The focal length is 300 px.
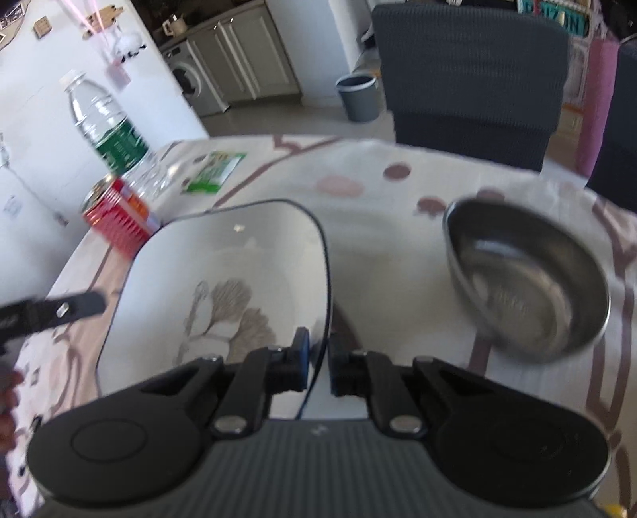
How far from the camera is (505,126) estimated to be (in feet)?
1.50

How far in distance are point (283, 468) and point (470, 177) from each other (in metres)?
0.21

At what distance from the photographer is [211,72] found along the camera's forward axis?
1978mm

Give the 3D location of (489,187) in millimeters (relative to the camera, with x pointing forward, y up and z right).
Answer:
(175, 58, 120)

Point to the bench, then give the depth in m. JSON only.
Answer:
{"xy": [382, 223], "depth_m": 0.182}

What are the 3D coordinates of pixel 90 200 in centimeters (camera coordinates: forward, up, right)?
(21.5, 6.7, -21.6)

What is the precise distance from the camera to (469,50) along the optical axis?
1.197 ft

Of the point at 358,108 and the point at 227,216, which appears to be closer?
the point at 227,216

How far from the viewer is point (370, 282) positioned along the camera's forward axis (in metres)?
0.16

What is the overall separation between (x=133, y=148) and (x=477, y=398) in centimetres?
37.9

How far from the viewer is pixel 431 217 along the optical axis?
0.17 metres

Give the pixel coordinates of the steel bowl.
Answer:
(530, 279)

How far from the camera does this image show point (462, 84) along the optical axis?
0.43 metres

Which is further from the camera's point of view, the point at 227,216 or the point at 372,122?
the point at 372,122

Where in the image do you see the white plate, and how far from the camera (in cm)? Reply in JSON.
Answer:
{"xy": [223, 279], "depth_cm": 18.4}

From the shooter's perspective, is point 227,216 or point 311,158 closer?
point 227,216

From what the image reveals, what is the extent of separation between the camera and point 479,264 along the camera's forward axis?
0.15 m

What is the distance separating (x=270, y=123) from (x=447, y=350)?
2.09 meters

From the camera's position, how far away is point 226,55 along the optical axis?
5.857ft

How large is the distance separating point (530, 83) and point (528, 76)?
0.047 feet
